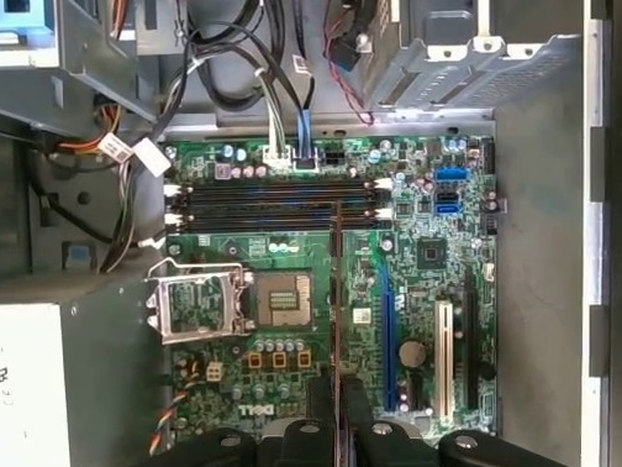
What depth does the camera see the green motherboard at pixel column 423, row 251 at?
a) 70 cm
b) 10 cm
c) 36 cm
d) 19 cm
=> c)
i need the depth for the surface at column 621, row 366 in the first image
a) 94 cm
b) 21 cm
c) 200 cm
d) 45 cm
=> b)
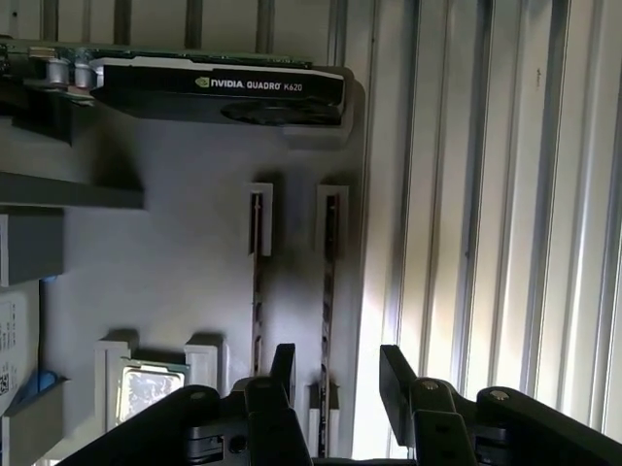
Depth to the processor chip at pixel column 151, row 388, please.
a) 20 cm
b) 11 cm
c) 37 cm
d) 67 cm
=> a)
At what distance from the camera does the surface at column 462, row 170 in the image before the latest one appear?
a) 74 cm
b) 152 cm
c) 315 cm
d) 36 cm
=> d)
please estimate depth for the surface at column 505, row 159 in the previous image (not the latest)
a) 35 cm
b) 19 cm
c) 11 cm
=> a)
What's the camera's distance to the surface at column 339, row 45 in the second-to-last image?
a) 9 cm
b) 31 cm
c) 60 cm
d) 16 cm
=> b)
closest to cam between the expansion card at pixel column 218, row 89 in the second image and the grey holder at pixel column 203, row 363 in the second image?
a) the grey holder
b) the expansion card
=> b)
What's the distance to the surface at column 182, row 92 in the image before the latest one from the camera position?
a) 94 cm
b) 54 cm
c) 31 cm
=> c)
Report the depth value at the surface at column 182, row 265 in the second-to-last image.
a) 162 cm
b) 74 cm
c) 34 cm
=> c)
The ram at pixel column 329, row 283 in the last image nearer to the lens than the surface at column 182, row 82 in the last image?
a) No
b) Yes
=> a)
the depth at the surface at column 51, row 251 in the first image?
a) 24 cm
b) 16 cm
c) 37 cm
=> c)
